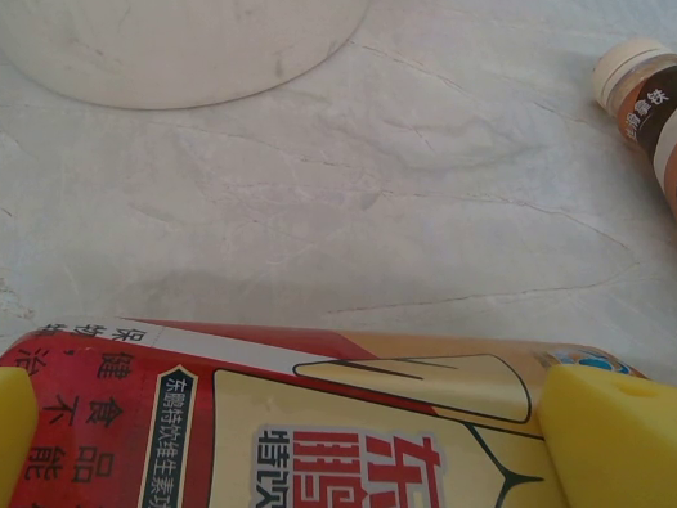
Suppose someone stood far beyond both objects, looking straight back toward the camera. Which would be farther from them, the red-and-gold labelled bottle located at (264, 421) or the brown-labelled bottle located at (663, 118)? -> the red-and-gold labelled bottle
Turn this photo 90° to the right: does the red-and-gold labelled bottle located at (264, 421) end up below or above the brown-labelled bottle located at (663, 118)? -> above
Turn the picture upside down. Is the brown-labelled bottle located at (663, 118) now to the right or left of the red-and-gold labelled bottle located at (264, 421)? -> left
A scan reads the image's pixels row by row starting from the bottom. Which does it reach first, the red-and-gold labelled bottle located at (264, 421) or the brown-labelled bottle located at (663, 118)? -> the red-and-gold labelled bottle
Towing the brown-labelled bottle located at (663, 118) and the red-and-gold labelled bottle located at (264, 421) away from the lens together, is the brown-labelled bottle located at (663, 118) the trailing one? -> no
